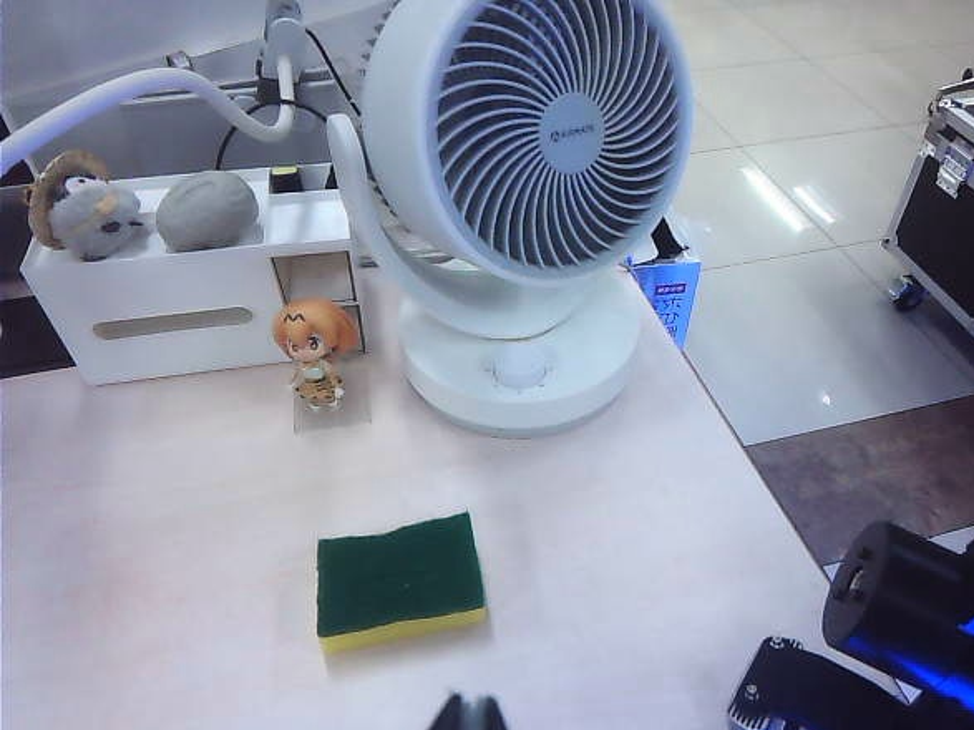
Q: How far off are the gripper fingertips from the sponge, in inches? Digits only.
A: 16
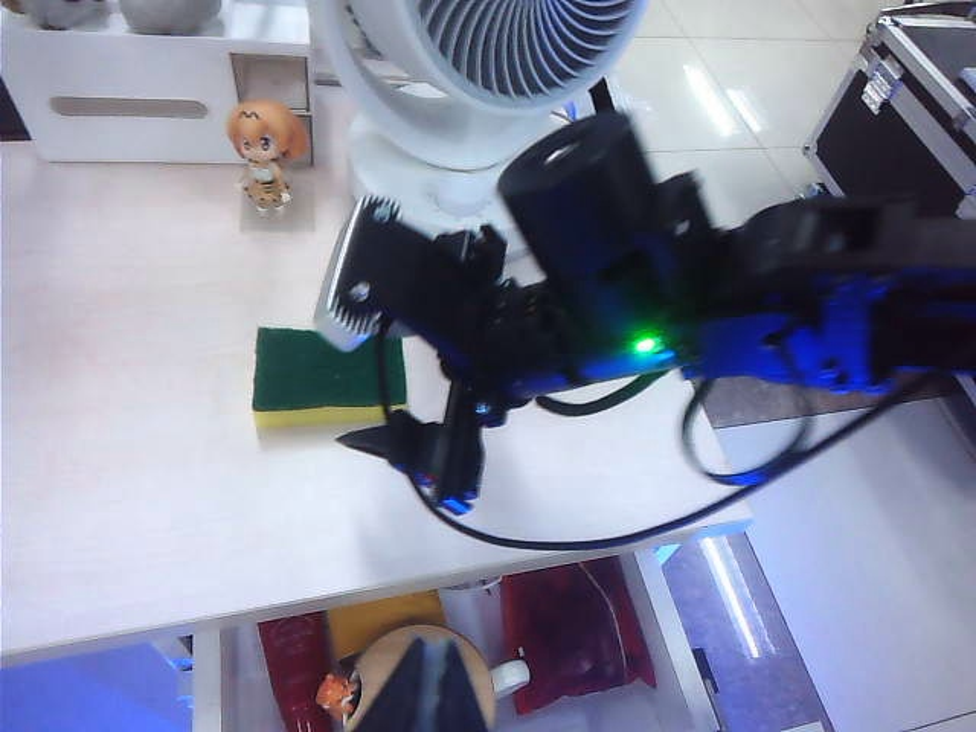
Q: How far off are the gripper fingertips from the white fan, in inches? Digits only.
A: 17
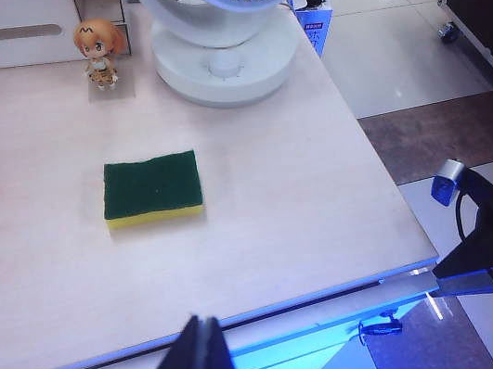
Q: How far off are the gripper fingertips from the sponge, in inches? Digits only.
A: 15
